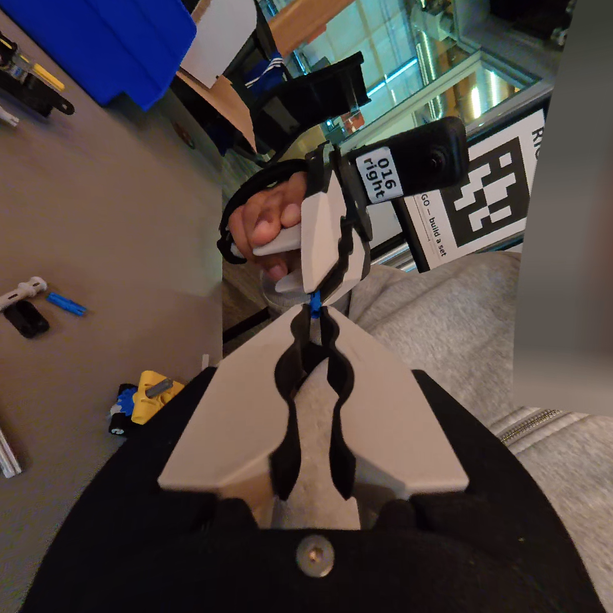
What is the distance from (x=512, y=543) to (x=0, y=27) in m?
0.365

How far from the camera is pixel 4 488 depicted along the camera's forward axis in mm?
115

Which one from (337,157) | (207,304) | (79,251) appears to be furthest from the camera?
(207,304)

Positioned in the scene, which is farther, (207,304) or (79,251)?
(207,304)

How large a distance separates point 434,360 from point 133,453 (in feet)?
0.828

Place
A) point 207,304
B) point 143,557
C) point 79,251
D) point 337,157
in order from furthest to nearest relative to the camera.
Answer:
point 207,304 → point 337,157 → point 79,251 → point 143,557

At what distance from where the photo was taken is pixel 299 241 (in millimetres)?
187

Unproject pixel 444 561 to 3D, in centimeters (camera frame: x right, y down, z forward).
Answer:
(2.1, 3.9, 4.5)

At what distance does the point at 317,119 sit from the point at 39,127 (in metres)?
1.778

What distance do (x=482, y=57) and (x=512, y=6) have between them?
1.457ft

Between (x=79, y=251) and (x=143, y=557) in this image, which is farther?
(x=79, y=251)

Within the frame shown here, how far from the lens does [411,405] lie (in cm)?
7.9

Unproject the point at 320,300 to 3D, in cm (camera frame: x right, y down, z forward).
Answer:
(0.8, -0.2, 16.0)

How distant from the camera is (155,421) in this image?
0.077m

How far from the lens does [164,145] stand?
0.357m

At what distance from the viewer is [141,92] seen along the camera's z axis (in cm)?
28.0

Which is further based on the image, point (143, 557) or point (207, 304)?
point (207, 304)

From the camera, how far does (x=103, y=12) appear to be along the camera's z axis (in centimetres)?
24.5

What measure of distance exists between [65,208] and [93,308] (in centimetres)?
6.6

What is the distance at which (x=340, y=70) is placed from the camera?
1.391 m

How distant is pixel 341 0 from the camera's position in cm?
221.7

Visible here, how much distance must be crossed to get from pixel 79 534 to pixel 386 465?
2.27 inches

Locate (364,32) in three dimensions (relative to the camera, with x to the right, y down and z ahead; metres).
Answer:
(0.808, -3.689, 4.743)
